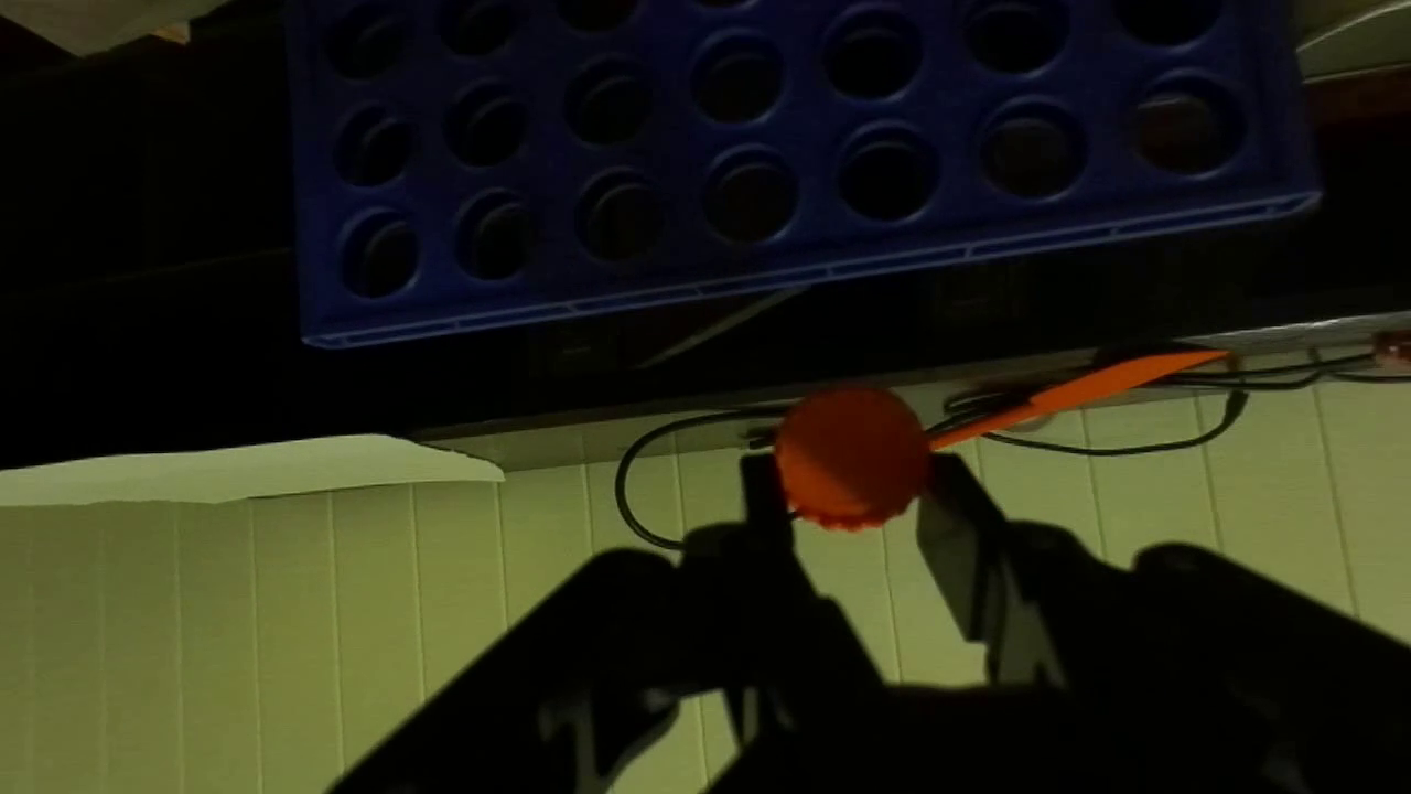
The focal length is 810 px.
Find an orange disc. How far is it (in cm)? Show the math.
Location: (850, 444)
Edge pixels: (776, 459), (928, 459)
Size in the image = 928 - 776 = 152 px
Real size ~ 2.9 cm
Depth = focal length * real size / size in the image = 810 * 2.9 / 152 = 15.5 cm
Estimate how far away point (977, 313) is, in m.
0.37
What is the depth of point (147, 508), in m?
0.79
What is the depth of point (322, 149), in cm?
22.7
